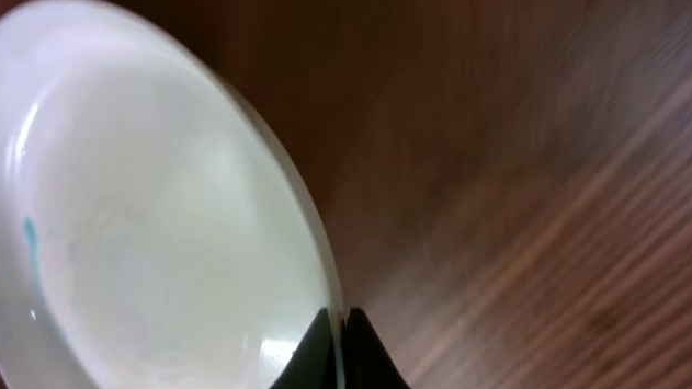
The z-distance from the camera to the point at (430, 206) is 13 cm.
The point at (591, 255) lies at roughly 12 cm from the camera.
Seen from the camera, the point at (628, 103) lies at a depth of 11 cm.
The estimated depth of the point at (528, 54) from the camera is 11 cm.
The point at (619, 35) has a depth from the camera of 10 cm.
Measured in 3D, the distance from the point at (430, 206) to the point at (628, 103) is 7 cm.
